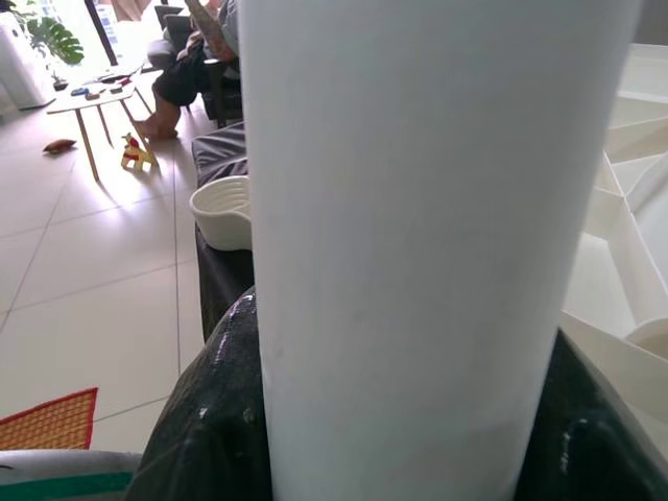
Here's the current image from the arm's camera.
- For this image, determine the depth of the surface at 519,101. (Unit: inches) Say it as you would aloud.
- two inches
- How far does the leg located at 416,210 lie from the point of view of this shot (inches)? Say it as you would aloud.
- two inches
- What is the depth value of the surface at 384,132 (inches)? Say it as you would aloud.
- two inches
- Tell me the distance from the viewpoint to the surface at 397,109. (Unit: inches) Say it as you would aloud.
- two inches
